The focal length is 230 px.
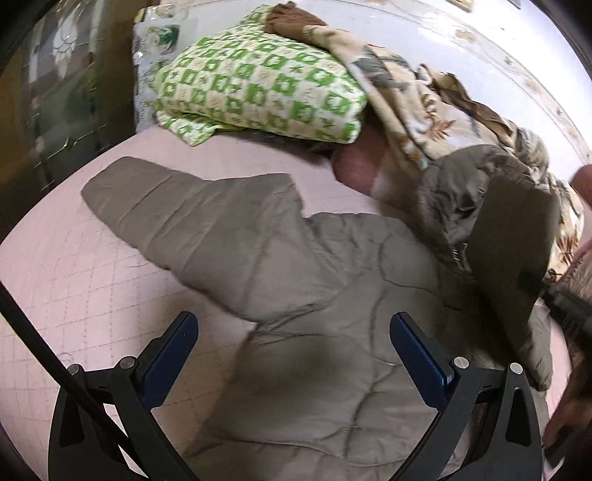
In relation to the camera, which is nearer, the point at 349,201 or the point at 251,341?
the point at 251,341

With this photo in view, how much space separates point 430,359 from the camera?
2.65 inches

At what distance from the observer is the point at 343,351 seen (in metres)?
0.175

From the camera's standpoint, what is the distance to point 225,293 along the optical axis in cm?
17.5

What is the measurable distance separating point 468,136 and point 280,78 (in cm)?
42.0

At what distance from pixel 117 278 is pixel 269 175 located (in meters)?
0.225

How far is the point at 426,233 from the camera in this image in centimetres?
30.9

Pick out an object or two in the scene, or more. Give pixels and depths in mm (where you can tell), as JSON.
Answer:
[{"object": "pink bed sheet", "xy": [74, 289]}, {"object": "green-patterned folded blanket", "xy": [259, 85], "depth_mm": 331}, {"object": "quilted jacket", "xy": [315, 289], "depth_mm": 196}]

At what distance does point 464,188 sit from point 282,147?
371 mm

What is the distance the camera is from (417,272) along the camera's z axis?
26.6 cm

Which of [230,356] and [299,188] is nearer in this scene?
[230,356]

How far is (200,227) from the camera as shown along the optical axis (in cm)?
23.2

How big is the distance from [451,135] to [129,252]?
24.39 inches

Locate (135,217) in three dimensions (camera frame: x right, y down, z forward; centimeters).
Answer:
(-20.8, -4.0, 24.4)

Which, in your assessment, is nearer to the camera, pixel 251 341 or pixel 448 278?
pixel 251 341

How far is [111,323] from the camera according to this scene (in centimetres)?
16.3

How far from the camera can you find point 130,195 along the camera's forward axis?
0.266 meters

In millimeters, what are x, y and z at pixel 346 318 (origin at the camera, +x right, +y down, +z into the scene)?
(47, 65, 198)
